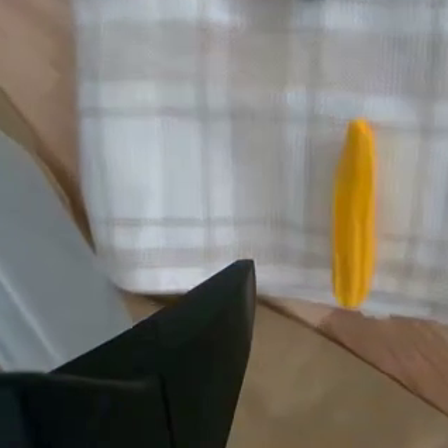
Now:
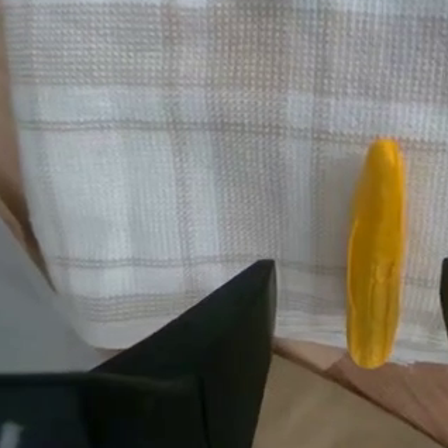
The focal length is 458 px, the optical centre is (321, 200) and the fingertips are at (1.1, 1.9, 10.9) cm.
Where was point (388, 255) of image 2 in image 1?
[364, 211]
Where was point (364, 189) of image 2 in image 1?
[345, 162]
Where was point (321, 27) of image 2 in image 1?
[314, 40]
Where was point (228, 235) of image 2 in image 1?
[240, 202]
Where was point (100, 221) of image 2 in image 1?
[140, 189]
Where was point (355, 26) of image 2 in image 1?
[339, 39]
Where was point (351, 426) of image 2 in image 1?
[338, 378]
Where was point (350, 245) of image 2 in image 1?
[335, 209]
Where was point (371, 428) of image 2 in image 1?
[355, 381]
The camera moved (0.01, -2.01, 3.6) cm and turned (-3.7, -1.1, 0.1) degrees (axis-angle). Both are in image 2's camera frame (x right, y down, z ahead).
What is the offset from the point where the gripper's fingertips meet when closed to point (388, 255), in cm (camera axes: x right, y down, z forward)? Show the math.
Match in image 1: (364, 211)
Lens distortion: small
Corrected for the turn = (364, 211) rotated by (3.7, 1.1, -0.1) degrees = (373, 181)
Parallax in y = 181 - 255 = -74 px
Pixels from centre = 181 - 200 = -19 px
Depth = (focal length * move down - pixels from centre * move ahead) / parallax = (458 * (-2.01) - (-19) * 3.6) / (-74) = (-920.58 - (-68.4)) / (-74) = -852.18 / (-74) = 11.5 cm
Right of the camera = (x - centre x) * depth / focal length = (388 - 321) * 11.5 / 458 = 1.7 cm
Down from the camera = (y - centre y) * depth / focal length = (255 - 200) * 11.5 / 458 = 1.4 cm
From the fingertips = (right, down, depth) - fingertips = (1.7, 1.4, 11.5) - (1.1, 1.9, 10.9) = (0.6, -0.5, 0.6) cm
Between the fingers? maybe
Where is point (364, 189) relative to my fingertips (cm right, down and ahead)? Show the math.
Match in image 1: (345, 162)
Lens distortion: small
Corrected for the turn = (345, 162) rotated by (3.7, 1.1, -0.1) degrees = (354, 132)
Parallax in y = 132 - 189 = -57 px
Pixels from centre = 132 - 200 = -68 px
Depth = (focal length * move down - pixels from centre * move ahead) / parallax = (458 * (-2.01) - (-68) * 3.6) / (-57) = (-920.58 - (-244.8)) / (-57) = -675.78 / (-57) = 11.9 cm
Right of the camera = (x - centre x) * depth / focal length = (364 - 321) * 11.9 / 458 = 1.1 cm
Down from the camera = (y - centre y) * depth / focal length = (189 - 200) * 11.9 / 458 = -0.3 cm
From the fingertips = (right, down, depth) - fingertips = (1.1, -0.3, 11.9) - (1.1, 1.9, 10.9) = (0.0, -2.2, 1.0) cm
Between the fingers? no
